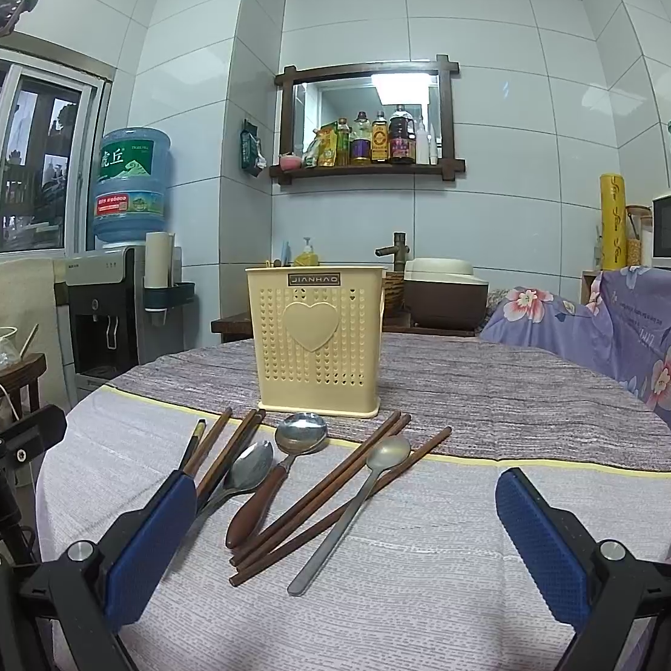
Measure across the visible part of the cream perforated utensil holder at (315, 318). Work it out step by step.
Real size ≈ 13.1 cm
Edge pixels: (254, 341), (380, 341)
Size in the image = 380 − 254 = 126 px
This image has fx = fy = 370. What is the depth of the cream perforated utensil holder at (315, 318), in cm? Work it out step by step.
Distance from the camera = focal length × real size ÷ size in the image = 370 × 13.1 ÷ 126 = 38.5 cm
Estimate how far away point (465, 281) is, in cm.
90.2
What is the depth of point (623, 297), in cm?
88.5
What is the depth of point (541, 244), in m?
1.244
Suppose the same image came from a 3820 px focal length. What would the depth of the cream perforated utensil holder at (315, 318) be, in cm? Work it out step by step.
Distance from the camera = focal length × real size ÷ size in the image = 3820 × 13.1 ÷ 126 = 397.2 cm
